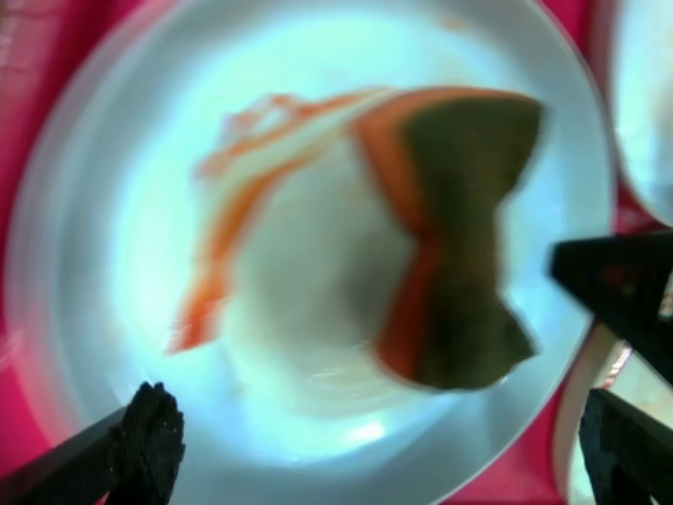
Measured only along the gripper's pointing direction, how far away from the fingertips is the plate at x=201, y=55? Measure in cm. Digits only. 5.6
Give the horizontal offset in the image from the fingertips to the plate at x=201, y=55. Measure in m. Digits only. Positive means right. -0.045
